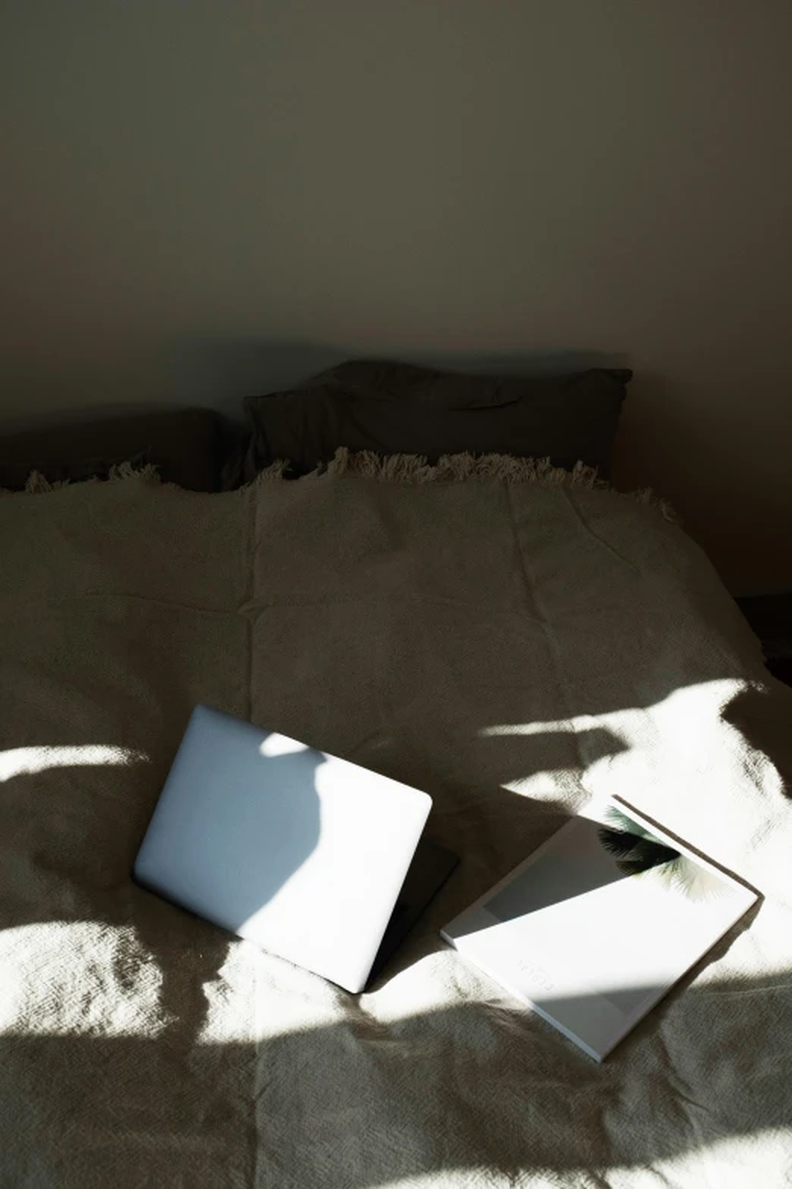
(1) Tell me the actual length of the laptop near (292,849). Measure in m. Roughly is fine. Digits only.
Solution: 0.3
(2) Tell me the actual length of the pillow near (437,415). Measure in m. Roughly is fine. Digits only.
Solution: 0.6
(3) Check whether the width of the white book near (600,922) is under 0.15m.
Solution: Nope
